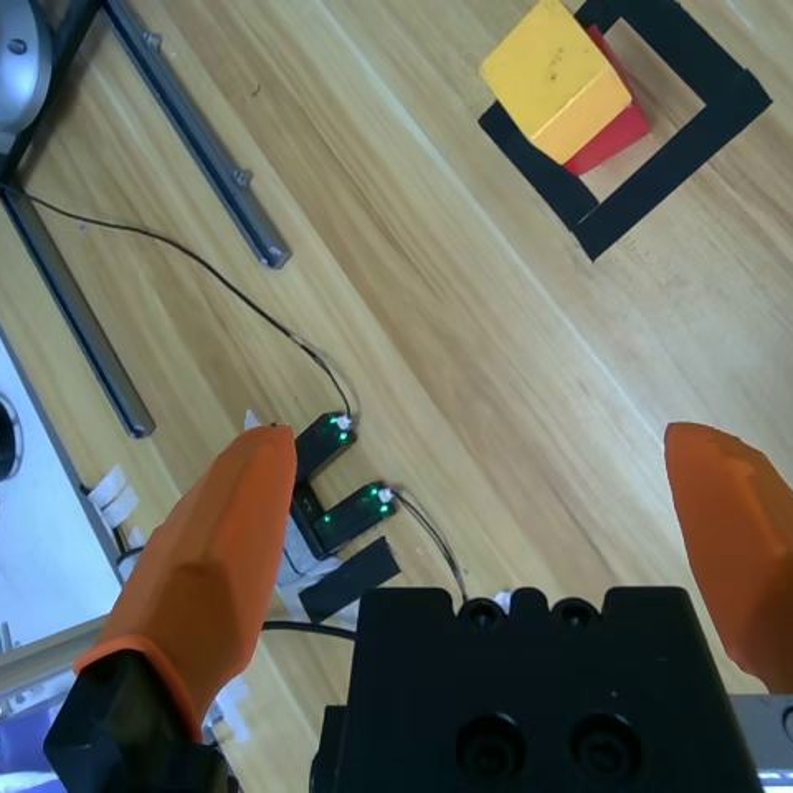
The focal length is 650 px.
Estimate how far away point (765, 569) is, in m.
0.10
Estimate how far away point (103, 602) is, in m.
0.56
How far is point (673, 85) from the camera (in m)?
0.30
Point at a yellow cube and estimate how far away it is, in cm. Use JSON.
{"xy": [549, 75], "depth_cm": 24.5}
